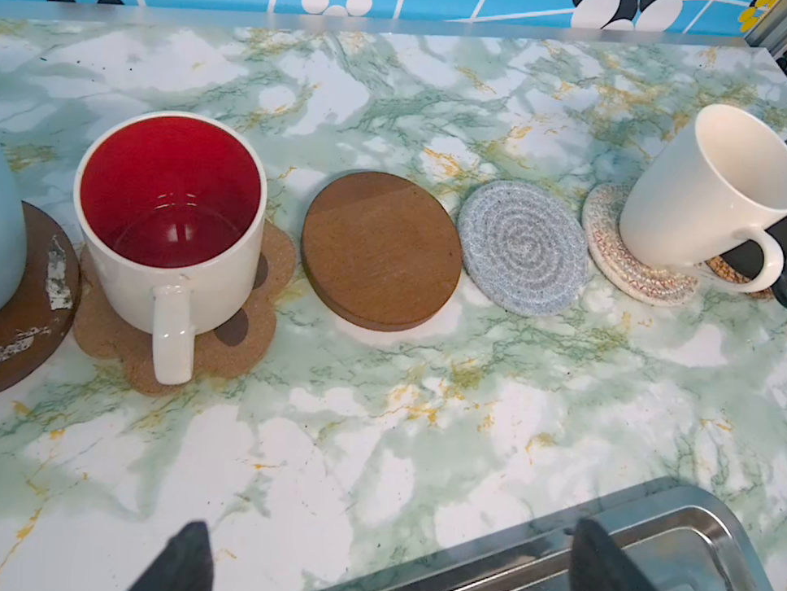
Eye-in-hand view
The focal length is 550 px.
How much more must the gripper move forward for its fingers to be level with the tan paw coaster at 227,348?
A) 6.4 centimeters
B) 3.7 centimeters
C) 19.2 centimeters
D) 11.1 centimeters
C

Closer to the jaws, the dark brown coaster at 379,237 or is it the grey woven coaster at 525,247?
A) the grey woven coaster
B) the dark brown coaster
B

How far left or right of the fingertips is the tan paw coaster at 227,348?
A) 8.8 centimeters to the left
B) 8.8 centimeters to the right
A

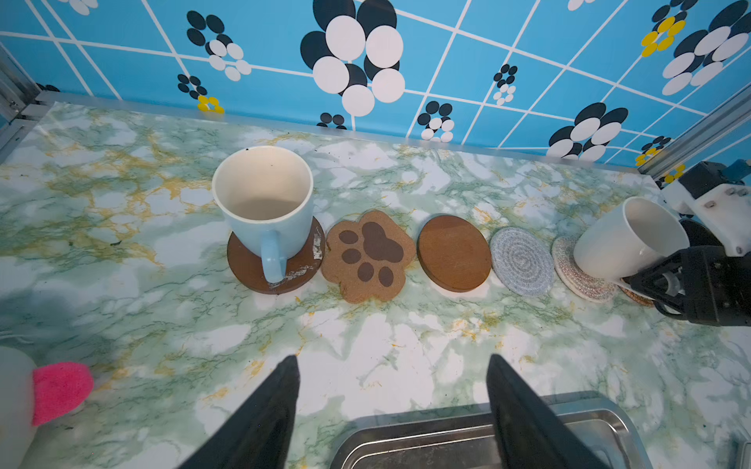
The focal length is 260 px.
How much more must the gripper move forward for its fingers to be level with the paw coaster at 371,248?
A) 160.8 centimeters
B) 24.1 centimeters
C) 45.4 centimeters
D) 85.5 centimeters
B

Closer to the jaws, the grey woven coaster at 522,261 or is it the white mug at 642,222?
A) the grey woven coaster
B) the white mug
A

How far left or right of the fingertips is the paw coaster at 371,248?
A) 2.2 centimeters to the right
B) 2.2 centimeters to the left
B

